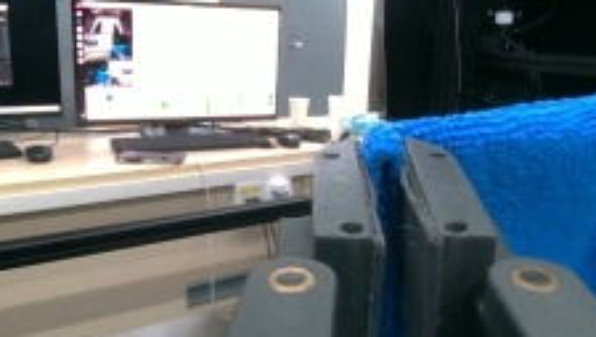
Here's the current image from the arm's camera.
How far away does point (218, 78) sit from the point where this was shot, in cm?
179.9 centimetres
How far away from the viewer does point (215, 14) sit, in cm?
174.7 centimetres
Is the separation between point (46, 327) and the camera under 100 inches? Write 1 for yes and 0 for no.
1
